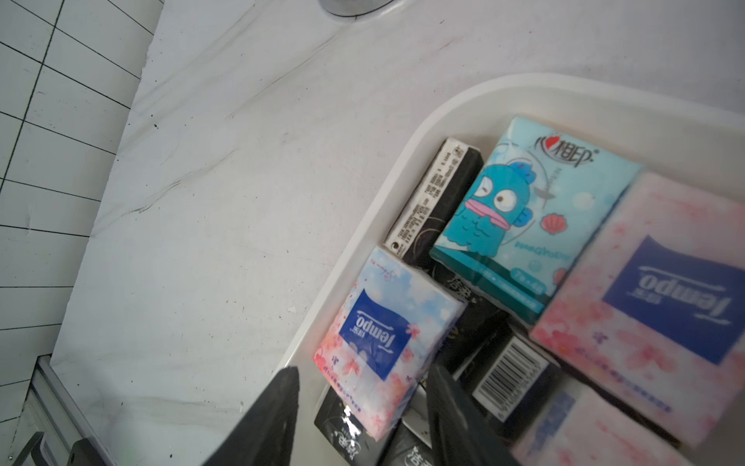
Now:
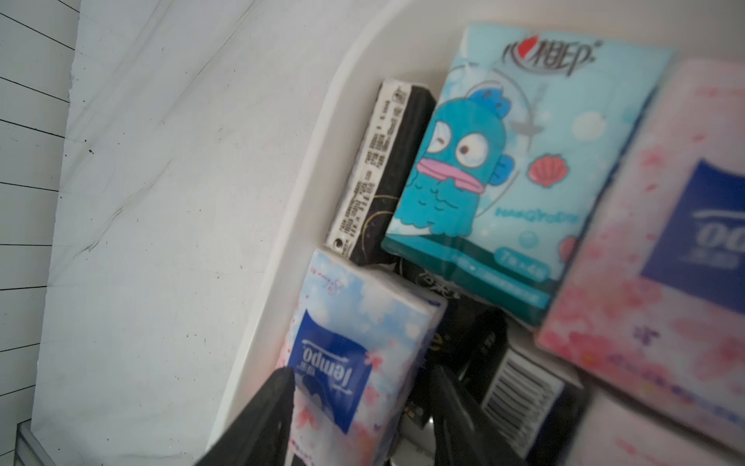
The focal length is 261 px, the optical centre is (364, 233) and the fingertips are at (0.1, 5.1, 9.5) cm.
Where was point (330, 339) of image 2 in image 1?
[381, 312]
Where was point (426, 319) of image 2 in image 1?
[455, 308]
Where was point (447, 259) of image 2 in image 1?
[476, 270]
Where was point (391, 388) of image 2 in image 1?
[423, 352]
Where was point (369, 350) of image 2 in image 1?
[411, 323]
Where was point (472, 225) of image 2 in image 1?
[497, 250]
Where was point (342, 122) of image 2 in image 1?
[413, 161]
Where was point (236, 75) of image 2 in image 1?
[307, 93]
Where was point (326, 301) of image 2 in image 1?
[381, 285]
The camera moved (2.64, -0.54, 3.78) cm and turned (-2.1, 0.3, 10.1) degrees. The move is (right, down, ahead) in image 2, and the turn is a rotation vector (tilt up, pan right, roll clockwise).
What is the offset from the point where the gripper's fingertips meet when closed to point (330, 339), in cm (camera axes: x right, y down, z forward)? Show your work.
Match in image 1: (381, 312)
Lens distortion: small
Corrected for the turn = (381, 312) rotated by (2.1, -0.3, -10.1) degrees = (392, 298)
Parallax in x = 392 − 330 = 62 px
Pixels from centre = 392 − 364 = 28 px
Depth = (focal length × move right − pixels from centre × move ahead) ÷ parallax = (261 × 2.64 − 28 × 3.78) ÷ 62 = (689.04 − 105.84) ÷ 62 = 583.2 ÷ 62 = 9.4 cm
Right of the camera ≈ -1.2 cm
Down from the camera ≈ 3.6 cm
From the fingertips = (right, down, depth) − fingertips = (-1.2, 3.6, 9.4) − (0.1, 5.1, 9.5) = (-1.3, -1.5, -0.1) cm
Would closing now pinch that exact spot? maybe
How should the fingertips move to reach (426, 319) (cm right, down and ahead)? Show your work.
Match in image 1: (455, 308)
Lens distortion: small
Corrected for the turn = (455, 308) rotated by (2.1, -0.3, -10.1) degrees = (463, 281)
Parallax in y = 281 − 319 = -38 px
Pixels from centre = 281 − 233 = 48 px
Depth = (focal length × move down − pixels from centre × move ahead) ÷ parallax = (261 × (-0.54) − 48 × 3.78) ÷ (-38) = (-140.94 − 181.44) ÷ (-38) = -322.38 ÷ (-38) = 8.5 cm
Right of the camera ≈ 2.0 cm
Down from the camera ≈ 2.6 cm
From the fingertips = (right, down, depth) − fingertips = (2.0, 2.6, 8.5) − (0.1, 5.1, 9.5) = (1.9, -2.5, -1.0) cm
Would closing now pinch that exact spot? no
